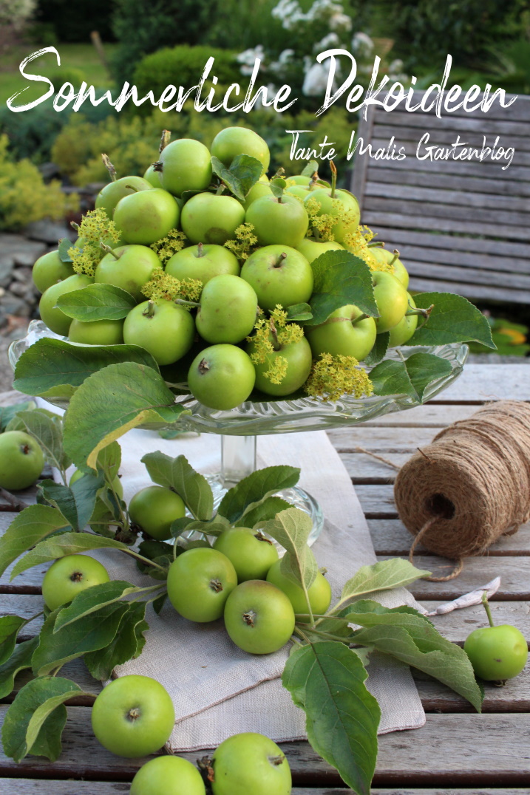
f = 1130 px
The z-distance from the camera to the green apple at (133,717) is 63.1 centimeters.
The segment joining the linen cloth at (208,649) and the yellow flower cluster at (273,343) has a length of 19.9 centimeters.
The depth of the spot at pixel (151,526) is 78.6 centimeters.
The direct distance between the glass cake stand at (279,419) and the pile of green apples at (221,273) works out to 10.2 centimeters.
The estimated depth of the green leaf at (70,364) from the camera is 71.1 centimeters.
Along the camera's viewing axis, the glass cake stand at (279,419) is 71.9 centimeters out.
